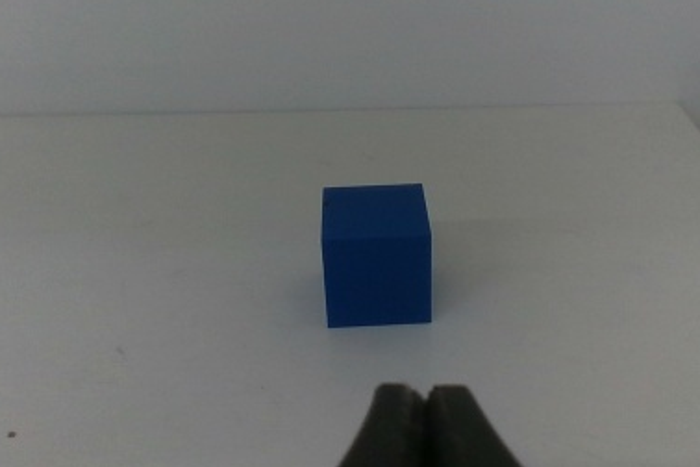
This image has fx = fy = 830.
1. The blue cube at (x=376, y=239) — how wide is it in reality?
I'd put it at 49 mm.
